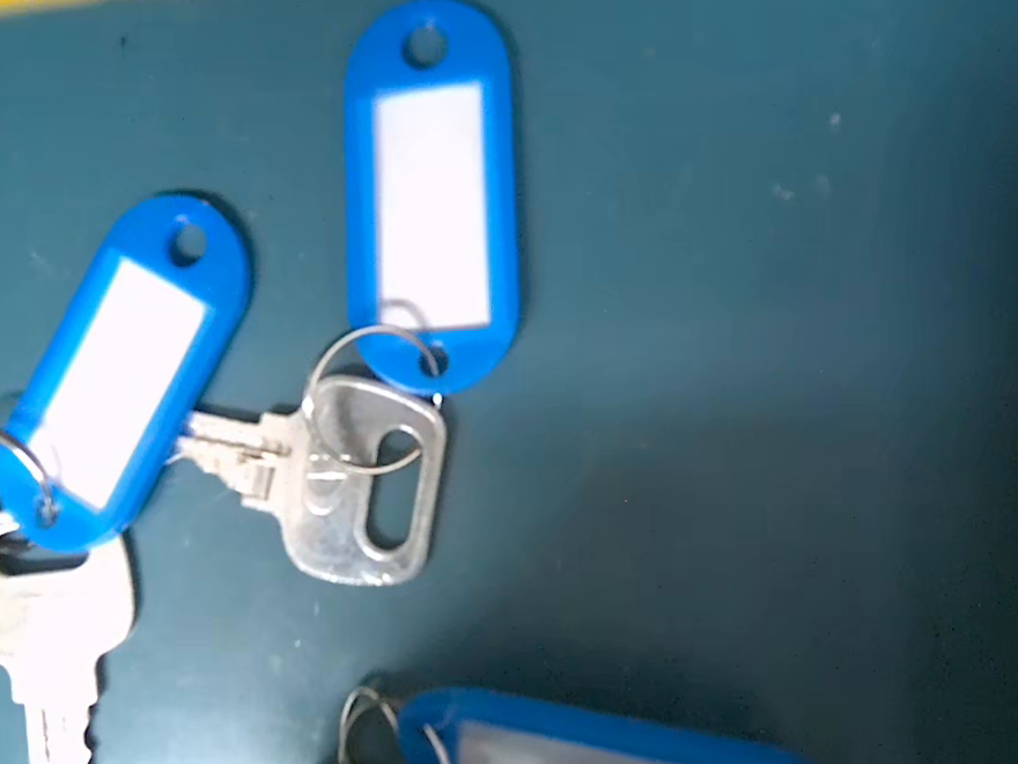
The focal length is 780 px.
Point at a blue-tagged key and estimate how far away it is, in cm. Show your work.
Position in the image: (160, 300)
Endpoints: (35, 542), (211, 205)
Size in pixels = sqrt((211 - 35)^2 + (542 - 205)^2) = 380 px
Physical size ≈ 5.2 cm
Distance = focal length * physical size / size in pixels = 780 * 5.2 / 380 = 10.7 cm
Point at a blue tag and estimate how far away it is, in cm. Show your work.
Position in the image: (429, 63)
Endpoints: (347, 197), (516, 194)
Size in pixels = sqrt((516 - 347)^2 + (197 - 194)^2) = 169 px
Physical size ≈ 2.3 cm
Distance = focal length * physical size / size in pixels = 780 * 2.3 / 169 = 10.6 cm
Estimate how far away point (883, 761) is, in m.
0.098
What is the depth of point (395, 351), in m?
0.107
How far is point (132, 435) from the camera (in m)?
0.111
